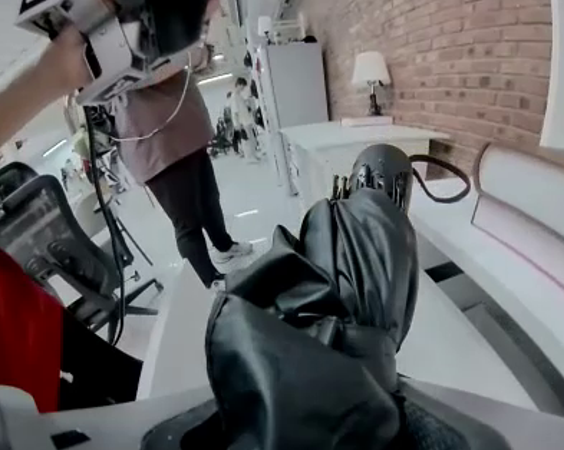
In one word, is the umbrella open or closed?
Closed
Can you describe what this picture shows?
A black folded umbrella lies in the foreground of a bright room with a brick wall, a table lamp, an office chair and people standing nearby.
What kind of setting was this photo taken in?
An indoor room or workspace
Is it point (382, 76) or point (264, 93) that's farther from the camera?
point (264, 93)
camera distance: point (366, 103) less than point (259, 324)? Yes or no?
no
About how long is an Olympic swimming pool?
50 metres
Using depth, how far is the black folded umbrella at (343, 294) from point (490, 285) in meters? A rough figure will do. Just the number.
0.11
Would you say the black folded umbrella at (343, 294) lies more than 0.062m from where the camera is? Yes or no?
yes
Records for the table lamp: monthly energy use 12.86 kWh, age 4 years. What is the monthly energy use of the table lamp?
The table lamp's monthly energy use is 12.86 kWh.
